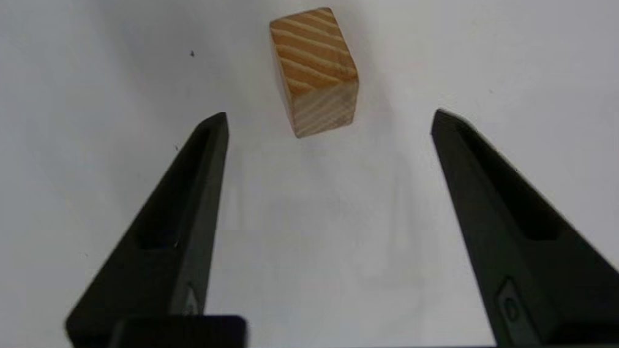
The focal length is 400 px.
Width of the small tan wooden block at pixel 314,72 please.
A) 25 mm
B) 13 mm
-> A) 25 mm
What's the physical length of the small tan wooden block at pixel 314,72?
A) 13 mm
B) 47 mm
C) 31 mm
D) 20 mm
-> B) 47 mm
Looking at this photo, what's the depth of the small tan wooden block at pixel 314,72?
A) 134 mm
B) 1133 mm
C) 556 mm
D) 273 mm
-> A) 134 mm
